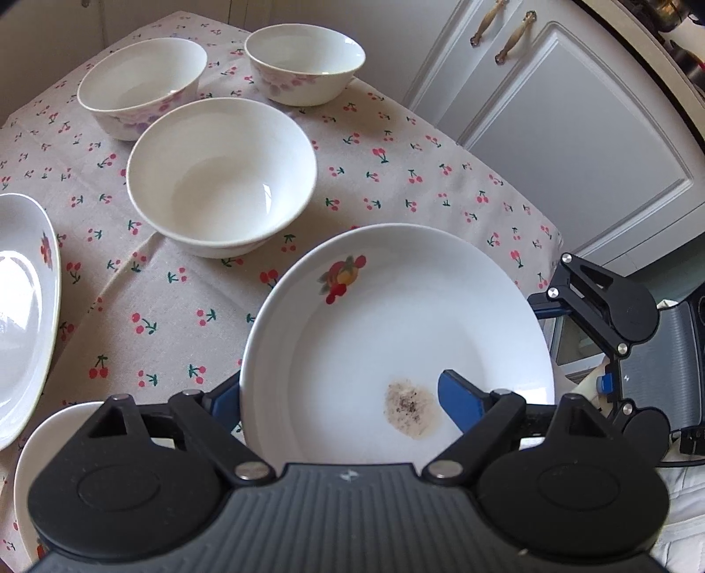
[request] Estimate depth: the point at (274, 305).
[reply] It's roughly 0.136 m from the lens.
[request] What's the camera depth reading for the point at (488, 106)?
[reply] It's 0.550 m away.
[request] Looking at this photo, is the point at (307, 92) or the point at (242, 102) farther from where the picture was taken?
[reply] The point at (307, 92) sits farther back.
